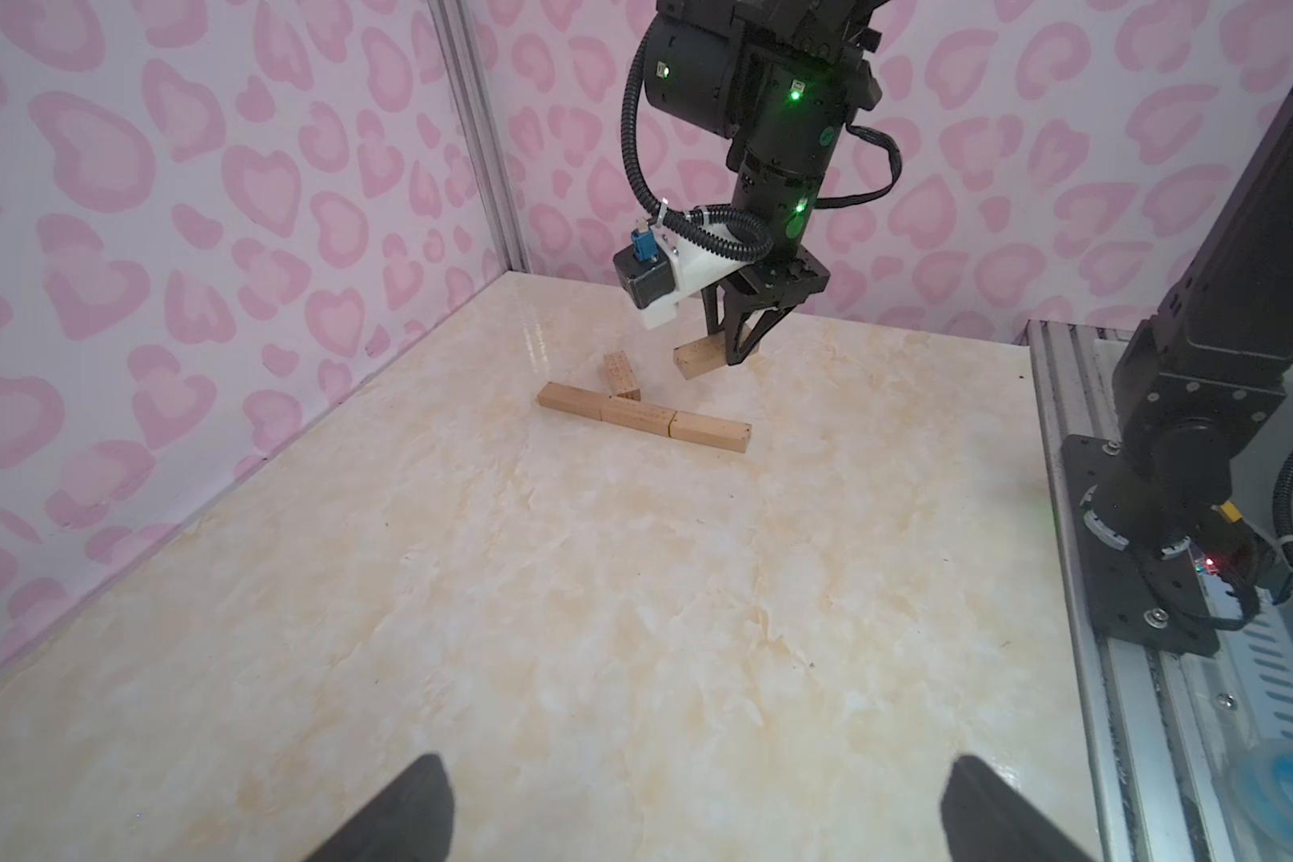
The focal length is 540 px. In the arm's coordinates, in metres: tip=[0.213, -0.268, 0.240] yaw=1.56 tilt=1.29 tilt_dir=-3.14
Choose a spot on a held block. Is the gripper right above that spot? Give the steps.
Held block: at (697, 358)
Going straight down, the gripper lands: below the picture
Gap right in the picture ≈ -0.007 m
Gap up in the picture ≈ 0.375 m
Picture right, in the arm's axes = (cos(yaw), sin(yaw)) = (cos(1.56), sin(1.56)) = (0.011, 1.000)
Picture up, in the arm's axes = (-sin(yaw), cos(yaw)) = (-1.000, 0.011)
Move = gap right · picture right + gap up · picture up = -0.007 · (0.011, 1.000) + 0.375 · (-1.000, 0.011) = (-0.375, -0.003) m
Goal = tip + move = (0.213, -0.268) + (-0.375, -0.003) = (-0.162, -0.271) m
Length of the move = √((-0.375)² + (-0.003)²) = 0.375 m
Lined up (within 0.02 m)? 0.375 ≥ 0.02, so no
